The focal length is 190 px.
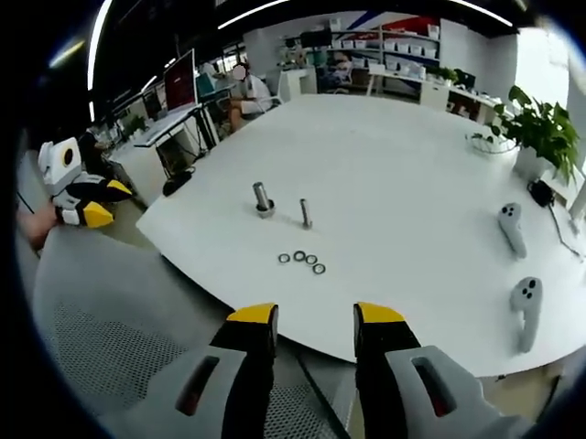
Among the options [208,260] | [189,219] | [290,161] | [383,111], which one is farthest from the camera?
[383,111]

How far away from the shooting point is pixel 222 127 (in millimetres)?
2839

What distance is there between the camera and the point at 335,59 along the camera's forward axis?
12.576ft

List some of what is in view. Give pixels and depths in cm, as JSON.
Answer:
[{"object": "desk", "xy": [394, 155], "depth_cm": 46.0}, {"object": "upright threaded stud", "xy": [306, 213], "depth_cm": 31.0}, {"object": "thicker stud", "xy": [264, 199], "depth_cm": 34.1}]

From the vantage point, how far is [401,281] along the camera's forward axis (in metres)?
0.245

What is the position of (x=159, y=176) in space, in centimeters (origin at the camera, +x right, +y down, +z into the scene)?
(-163.8, -47.5, 164.0)

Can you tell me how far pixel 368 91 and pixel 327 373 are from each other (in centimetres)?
342.3

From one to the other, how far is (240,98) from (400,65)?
4.273 m

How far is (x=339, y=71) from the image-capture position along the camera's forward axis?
3.534m

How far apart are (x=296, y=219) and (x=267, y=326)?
0.274 metres

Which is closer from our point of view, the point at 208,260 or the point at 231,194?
the point at 208,260

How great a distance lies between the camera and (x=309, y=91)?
3.542 metres

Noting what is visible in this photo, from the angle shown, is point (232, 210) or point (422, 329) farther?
point (232, 210)

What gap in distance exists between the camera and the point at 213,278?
28.4 cm

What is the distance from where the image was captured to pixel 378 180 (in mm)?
397

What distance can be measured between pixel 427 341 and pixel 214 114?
3.688 metres

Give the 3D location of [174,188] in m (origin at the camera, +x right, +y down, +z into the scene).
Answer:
(-0.413, -0.096, 0.490)

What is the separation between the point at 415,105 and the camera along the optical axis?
0.818 metres
